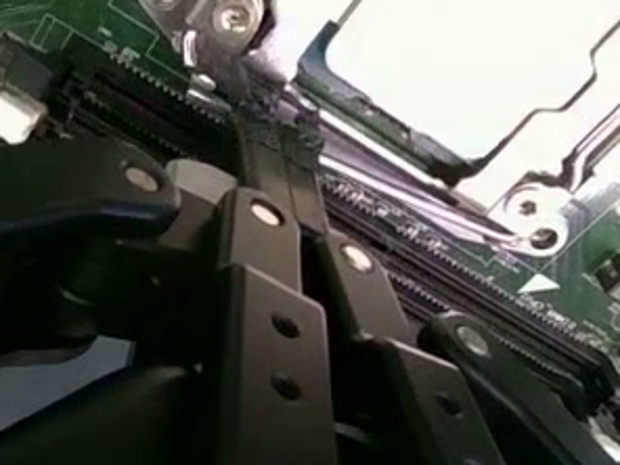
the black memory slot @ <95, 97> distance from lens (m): 0.156
